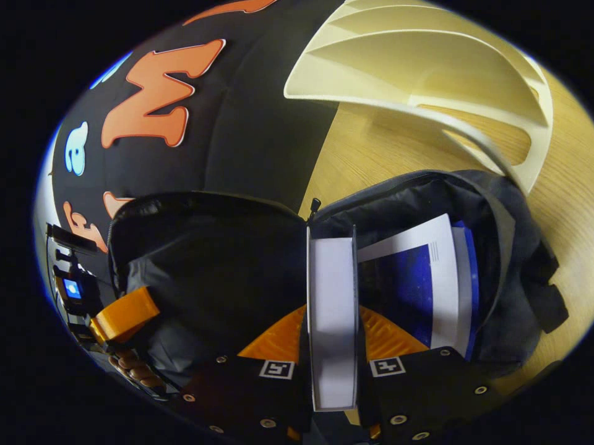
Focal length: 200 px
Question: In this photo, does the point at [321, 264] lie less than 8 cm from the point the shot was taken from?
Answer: no

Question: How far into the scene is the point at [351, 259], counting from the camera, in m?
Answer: about 0.131 m

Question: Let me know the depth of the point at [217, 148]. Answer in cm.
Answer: about 45.4 cm

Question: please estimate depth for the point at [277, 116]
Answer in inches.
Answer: about 17.5 in

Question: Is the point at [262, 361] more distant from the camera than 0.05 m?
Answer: yes

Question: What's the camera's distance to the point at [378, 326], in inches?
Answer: about 3.9 in

